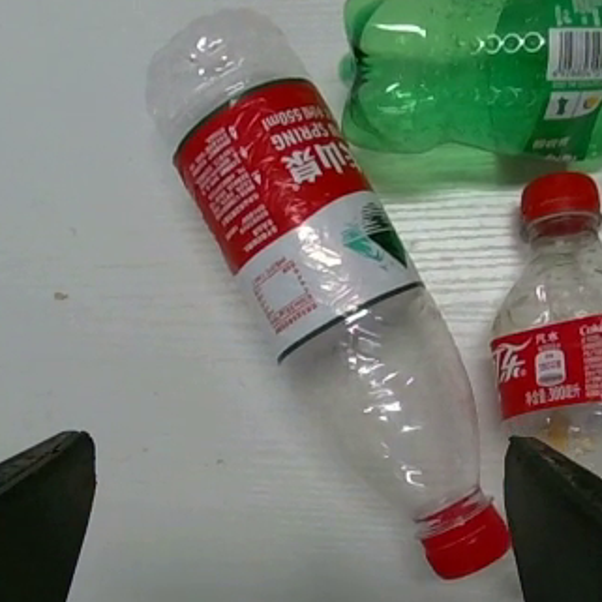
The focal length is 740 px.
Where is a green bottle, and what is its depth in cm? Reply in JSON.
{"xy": [546, 72], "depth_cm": 25.4}
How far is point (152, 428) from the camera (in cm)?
32.4
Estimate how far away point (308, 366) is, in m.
0.263
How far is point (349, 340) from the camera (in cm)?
25.6
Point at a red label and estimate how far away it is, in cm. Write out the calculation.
Position in the image: (601, 357)
Edge pixels: (575, 320), (584, 404)
Apparent span = sqrt((584 - 575)^2 + (404 - 320)^2) = 84 px
Real span ≈ 3.0 cm
Distance from the camera = focal length * real span / apparent span = 740 * 3.0 / 84 = 26.4 cm
